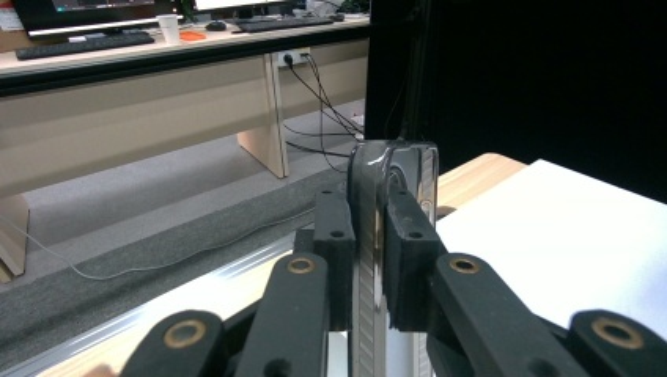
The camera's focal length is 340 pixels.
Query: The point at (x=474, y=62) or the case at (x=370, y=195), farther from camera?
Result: The point at (x=474, y=62).
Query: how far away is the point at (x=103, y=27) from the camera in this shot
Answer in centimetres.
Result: 144.6 centimetres.
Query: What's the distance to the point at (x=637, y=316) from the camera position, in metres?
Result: 0.354 metres.
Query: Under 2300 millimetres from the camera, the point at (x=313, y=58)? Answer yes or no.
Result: Yes.
